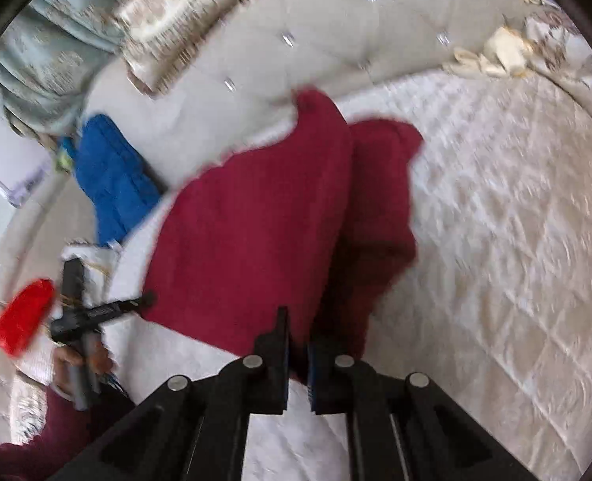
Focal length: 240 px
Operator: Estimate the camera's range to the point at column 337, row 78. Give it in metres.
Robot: 0.342 m
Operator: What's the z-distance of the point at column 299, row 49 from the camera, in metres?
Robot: 0.305 m
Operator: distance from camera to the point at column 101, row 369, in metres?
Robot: 0.226 m
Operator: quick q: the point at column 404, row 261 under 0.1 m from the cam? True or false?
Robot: false
